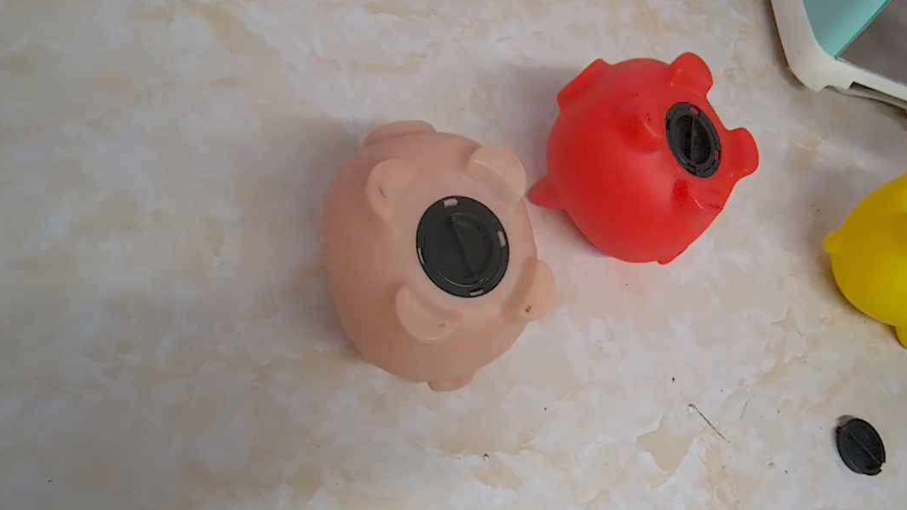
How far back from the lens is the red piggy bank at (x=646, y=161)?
31.4 cm

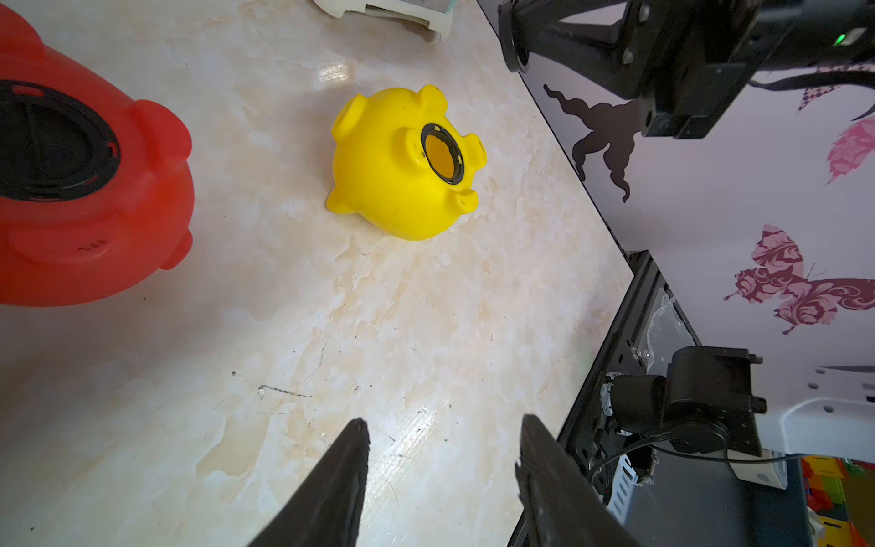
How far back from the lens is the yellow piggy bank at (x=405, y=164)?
20.1 cm

